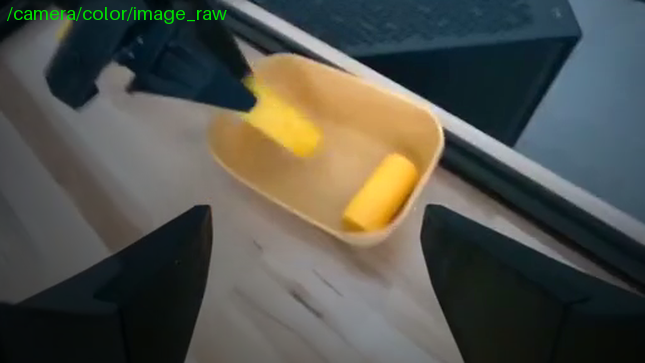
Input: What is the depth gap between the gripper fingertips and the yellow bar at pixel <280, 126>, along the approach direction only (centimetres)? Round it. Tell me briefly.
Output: Looks like 19 centimeters.
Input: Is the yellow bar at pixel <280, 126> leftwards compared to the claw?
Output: yes
